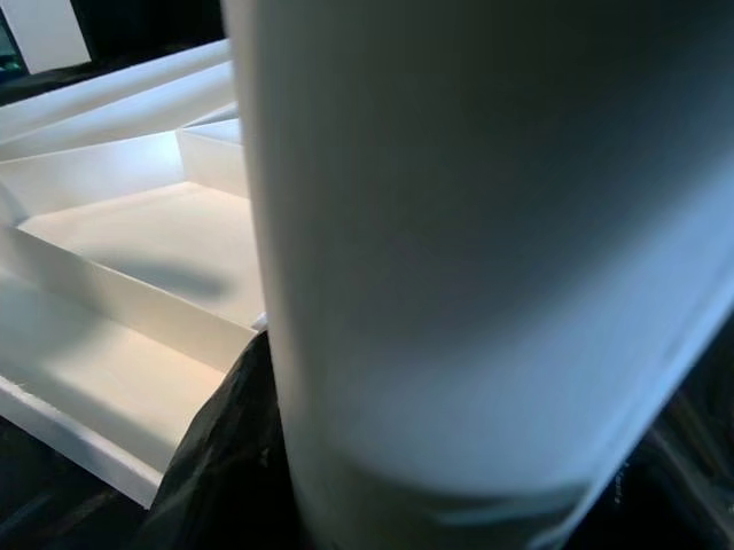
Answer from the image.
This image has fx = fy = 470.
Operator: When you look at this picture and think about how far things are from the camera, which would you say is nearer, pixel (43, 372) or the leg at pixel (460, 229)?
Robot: The leg at pixel (460, 229)
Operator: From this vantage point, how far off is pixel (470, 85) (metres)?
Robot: 0.042 metres
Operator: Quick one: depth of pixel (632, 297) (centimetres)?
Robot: 5.3 centimetres
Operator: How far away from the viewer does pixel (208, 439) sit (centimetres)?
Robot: 6.1 centimetres
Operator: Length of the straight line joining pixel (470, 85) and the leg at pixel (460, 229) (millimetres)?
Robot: 14 millimetres
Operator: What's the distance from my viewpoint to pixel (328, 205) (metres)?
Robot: 0.050 metres
